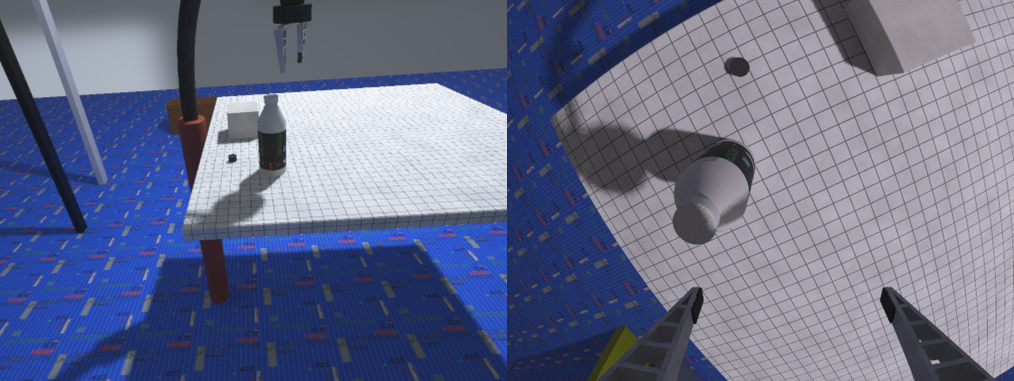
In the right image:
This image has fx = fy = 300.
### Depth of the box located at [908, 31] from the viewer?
Approximately 0.231 m.

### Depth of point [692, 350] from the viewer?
Approximately 1.543 m.

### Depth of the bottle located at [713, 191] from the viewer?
Approximately 0.215 m.

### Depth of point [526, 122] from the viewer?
Approximately 1.178 m.

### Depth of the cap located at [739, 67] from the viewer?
Approximately 0.309 m.

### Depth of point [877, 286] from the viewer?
Approximately 0.402 m.

